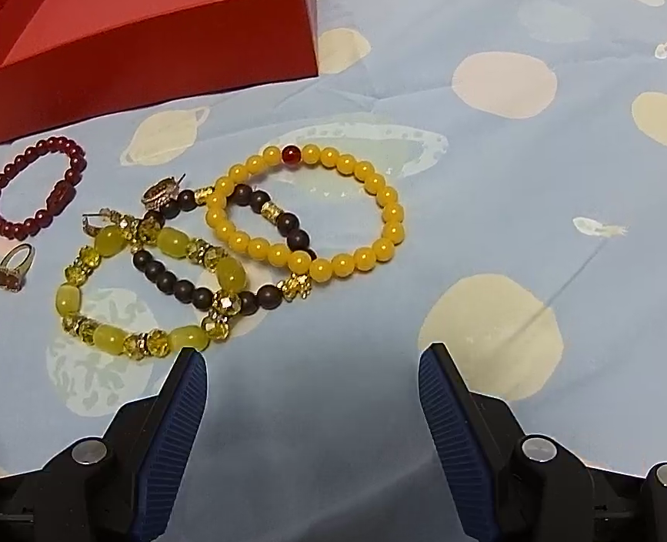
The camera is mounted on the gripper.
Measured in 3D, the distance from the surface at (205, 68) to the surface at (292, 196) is 3.0 in.
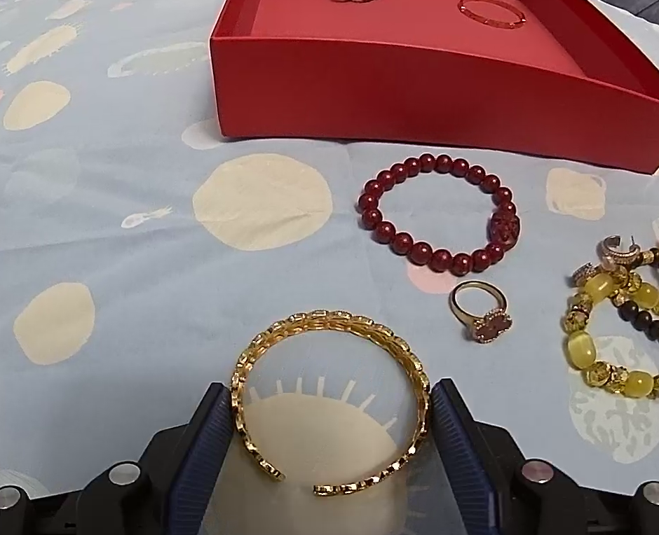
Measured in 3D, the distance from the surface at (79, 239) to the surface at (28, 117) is 4.5 in.
